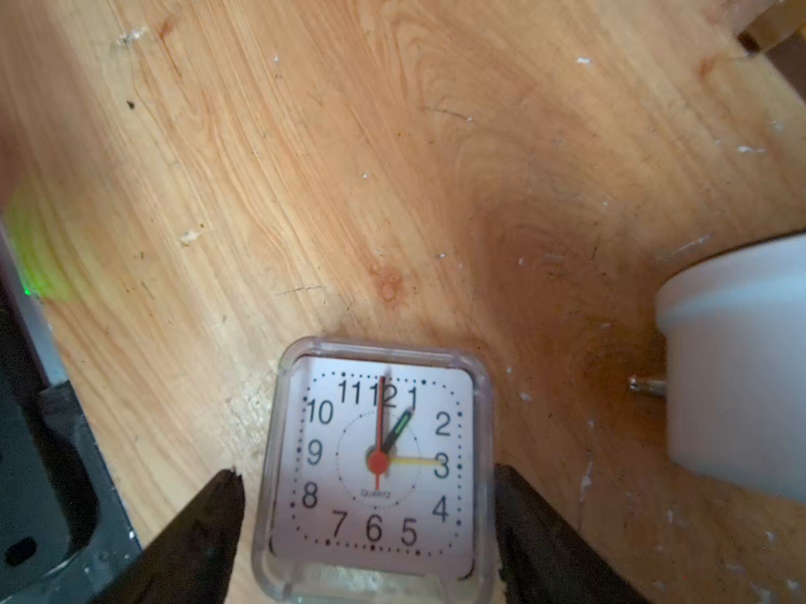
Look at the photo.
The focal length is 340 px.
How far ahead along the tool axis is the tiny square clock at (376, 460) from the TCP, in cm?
0.5 cm
